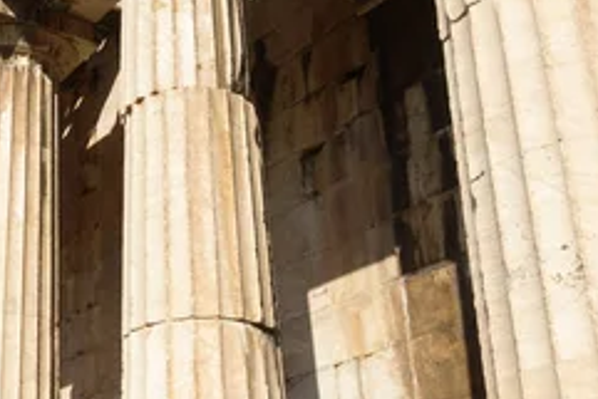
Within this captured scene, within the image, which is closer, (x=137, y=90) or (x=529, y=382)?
(x=529, y=382)

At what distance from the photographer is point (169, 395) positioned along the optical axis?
7.76m

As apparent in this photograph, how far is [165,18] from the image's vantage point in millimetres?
9127

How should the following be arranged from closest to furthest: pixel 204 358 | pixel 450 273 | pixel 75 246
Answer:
1. pixel 204 358
2. pixel 450 273
3. pixel 75 246

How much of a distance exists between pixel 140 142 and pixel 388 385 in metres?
4.25

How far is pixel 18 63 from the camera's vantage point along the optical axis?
11967mm

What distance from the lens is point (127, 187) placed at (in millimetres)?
8989

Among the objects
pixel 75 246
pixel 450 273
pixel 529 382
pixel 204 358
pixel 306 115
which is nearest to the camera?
pixel 529 382

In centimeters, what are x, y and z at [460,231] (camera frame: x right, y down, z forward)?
(168, 34, 1129)

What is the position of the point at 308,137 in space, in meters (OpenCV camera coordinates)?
(0.11, -0.79, 13.19)

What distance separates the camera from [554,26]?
18.5 ft

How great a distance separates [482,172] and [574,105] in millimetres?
579

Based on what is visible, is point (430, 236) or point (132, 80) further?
point (430, 236)

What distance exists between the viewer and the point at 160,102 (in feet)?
29.0

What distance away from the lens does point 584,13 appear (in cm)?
566

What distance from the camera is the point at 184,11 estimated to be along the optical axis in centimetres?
915

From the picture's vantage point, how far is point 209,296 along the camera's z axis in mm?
8070

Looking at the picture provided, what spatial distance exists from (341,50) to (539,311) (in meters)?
8.37

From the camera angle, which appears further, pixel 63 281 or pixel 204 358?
pixel 63 281

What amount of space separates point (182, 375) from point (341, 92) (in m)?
6.00

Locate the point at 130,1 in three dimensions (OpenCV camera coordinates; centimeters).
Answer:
(-156, -184, 946)

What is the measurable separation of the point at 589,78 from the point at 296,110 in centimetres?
812

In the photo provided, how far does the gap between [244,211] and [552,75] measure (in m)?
3.61
